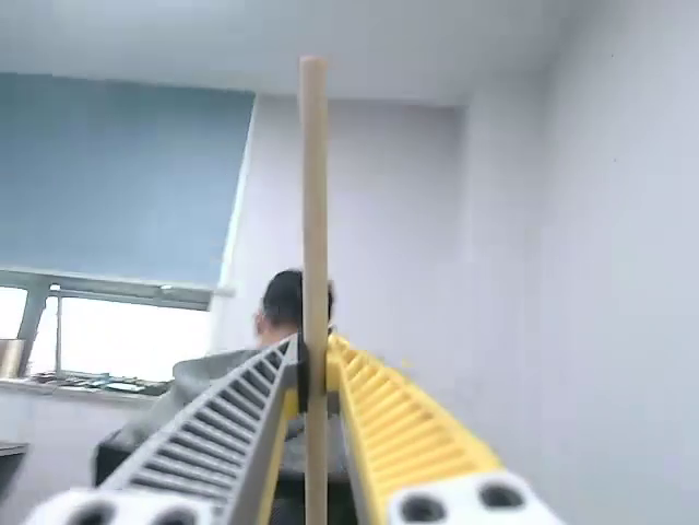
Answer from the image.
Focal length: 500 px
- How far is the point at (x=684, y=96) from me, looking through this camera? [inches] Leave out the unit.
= 41.6
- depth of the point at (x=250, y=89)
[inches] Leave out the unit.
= 84.3
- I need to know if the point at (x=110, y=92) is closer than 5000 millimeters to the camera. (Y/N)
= Y
